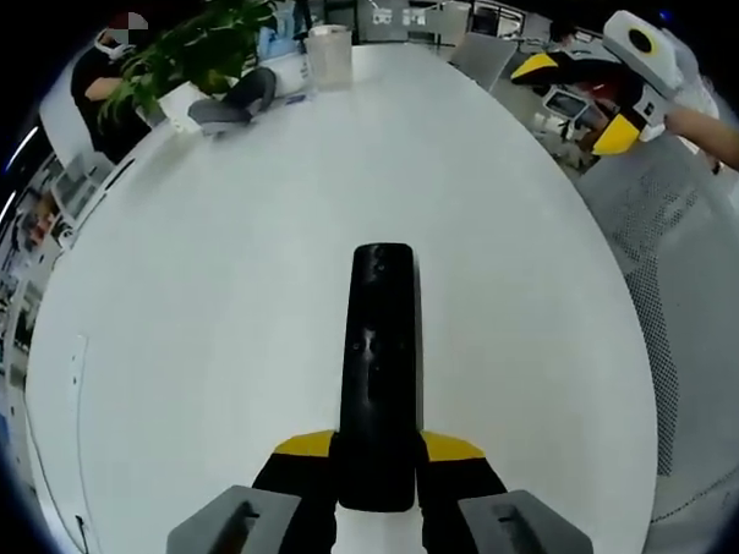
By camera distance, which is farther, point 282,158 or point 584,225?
point 282,158

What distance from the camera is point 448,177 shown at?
8.70 inches

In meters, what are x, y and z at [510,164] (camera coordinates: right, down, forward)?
(0.152, -0.129, 0.236)

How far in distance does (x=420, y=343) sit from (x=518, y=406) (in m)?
0.07

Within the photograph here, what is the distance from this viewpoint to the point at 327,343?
5.76 inches

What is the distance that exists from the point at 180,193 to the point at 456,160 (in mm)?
336

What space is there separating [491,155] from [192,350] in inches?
13.17

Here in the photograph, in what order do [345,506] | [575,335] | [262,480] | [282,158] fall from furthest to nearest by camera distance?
[282,158] > [575,335] > [345,506] > [262,480]

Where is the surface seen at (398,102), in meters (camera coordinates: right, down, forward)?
(0.040, -0.278, 0.339)

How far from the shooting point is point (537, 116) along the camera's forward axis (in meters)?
2.04

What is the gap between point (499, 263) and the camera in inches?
6.60

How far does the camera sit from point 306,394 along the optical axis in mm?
131

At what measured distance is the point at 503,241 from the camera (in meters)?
0.18

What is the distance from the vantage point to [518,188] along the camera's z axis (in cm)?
21.3

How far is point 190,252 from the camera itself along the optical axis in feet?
0.65

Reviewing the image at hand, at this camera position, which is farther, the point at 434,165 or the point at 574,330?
the point at 434,165

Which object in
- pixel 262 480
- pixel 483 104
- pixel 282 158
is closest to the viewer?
pixel 262 480

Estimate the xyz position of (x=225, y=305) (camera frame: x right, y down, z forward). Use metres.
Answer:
(-0.104, 0.018, 0.166)

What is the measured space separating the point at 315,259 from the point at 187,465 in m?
0.17

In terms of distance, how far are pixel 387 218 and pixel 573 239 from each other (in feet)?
0.55

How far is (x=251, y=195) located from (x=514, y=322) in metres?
0.25

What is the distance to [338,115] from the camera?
317 millimetres
